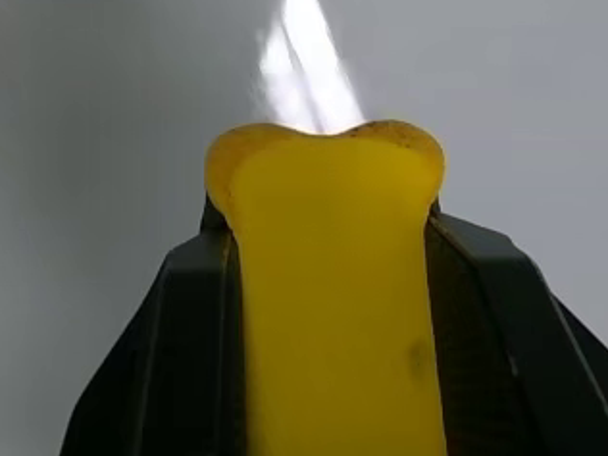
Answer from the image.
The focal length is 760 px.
Euclidean distance pixel column 403, row 70 to the small yellow block eraser located at column 331, row 354 = 8.1 centimetres
Euclidean distance pixel column 431, row 228 to pixel column 202, row 245 = 2.8 centimetres
Euclidean distance pixel column 422, row 264 to pixel column 356, row 455 = 2.4 centimetres
Euclidean distance pixel column 387, row 393 to pixel column 403, row 145 = 3.4 centimetres
